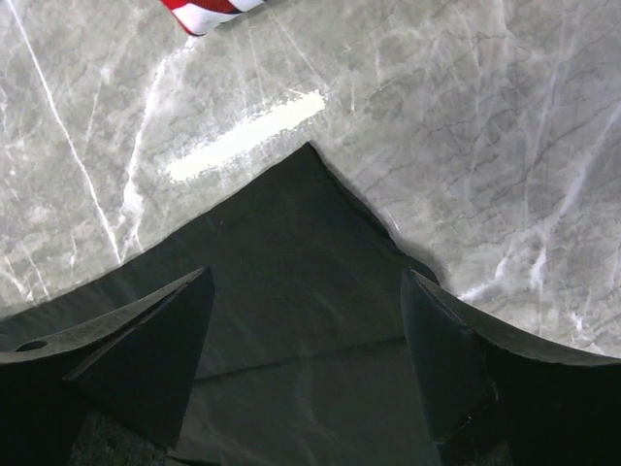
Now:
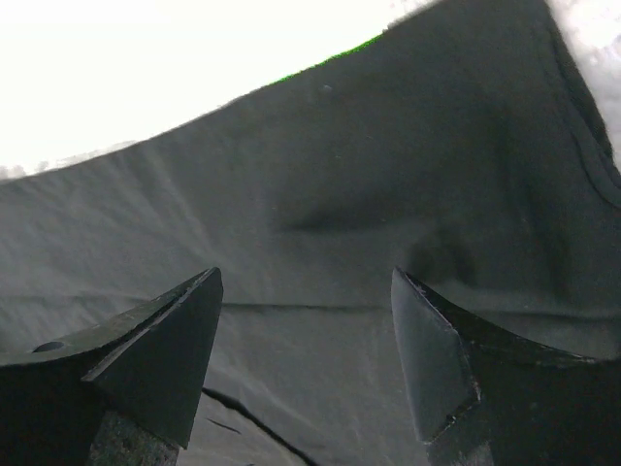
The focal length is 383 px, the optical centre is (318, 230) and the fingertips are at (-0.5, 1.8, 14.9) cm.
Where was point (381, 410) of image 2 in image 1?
[325, 439]
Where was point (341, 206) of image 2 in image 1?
[251, 292]
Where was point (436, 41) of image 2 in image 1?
[274, 189]
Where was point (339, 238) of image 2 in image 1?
[257, 315]
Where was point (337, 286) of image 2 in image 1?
[266, 349]
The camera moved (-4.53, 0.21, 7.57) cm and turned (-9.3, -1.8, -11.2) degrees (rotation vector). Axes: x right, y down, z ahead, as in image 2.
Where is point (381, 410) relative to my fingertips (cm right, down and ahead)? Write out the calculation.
In image 1: (325, 439)
Lens distortion: small
Corrected for the turn = (325, 439) rotated by (9.3, 1.8, 11.2) degrees = (304, 363)
Disparity in x = 304 − 381 = -77 px
Pixels from centre = 304 − 318 = -14 px
Depth = (focal length × move right − pixels from centre × move ahead) ÷ disparity = (383 × (-4.53) − (-14) × 7.57) ÷ (-77) = (-1734.99 − (-105.98)) ÷ (-77) = -1629.01 ÷ (-77) = 21.2 cm
Right of the camera = (x − centre x) × depth ÷ focal length = (381 − 318) × 21.2 ÷ 383 = 3.5 cm
Down from the camera = (y − centre y) × depth ÷ focal length = (410 − 230) × 21.2 ÷ 383 = 10.0 cm
From the fingertips = (right, down, depth) − fingertips = (3.5, 10.0, 21.2) − (-0.5, 1.8, 14.9) = (4.0, 8.2, 6.3) cm
If I closed now, would that point be between the fingertips? no
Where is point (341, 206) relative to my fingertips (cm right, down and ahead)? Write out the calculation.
In image 1: (251, 292)
Lens distortion: small
Corrected for the turn = (251, 292) rotated by (9.3, 1.8, 11.2) degrees = (259, 217)
Disparity in x = 259 − 341 = -82 px
Pixels from centre = 259 − 318 = -59 px
Depth = (focal length × move right − pixels from centre × move ahead) ÷ disparity = (383 × (-4.53) − (-59) × 7.57) ÷ (-82) = (-1734.99 − (-446.63)) ÷ (-82) = -1288.36 ÷ (-82) = 15.7 cm
Right of the camera = (x − centre x) × depth ÷ focal length = (341 − 318) × 15.7 ÷ 383 = 0.9 cm
Down from the camera = (y − centre y) × depth ÷ focal length = (206 − 230) × 15.7 ÷ 383 = -1.0 cm
From the fingertips = (right, down, depth) − fingertips = (0.9, -1.0, 15.7) − (-0.5, 1.8, 14.9) = (1.4, -2.8, 0.8) cm
If I closed now, would that point be between the fingertips? no
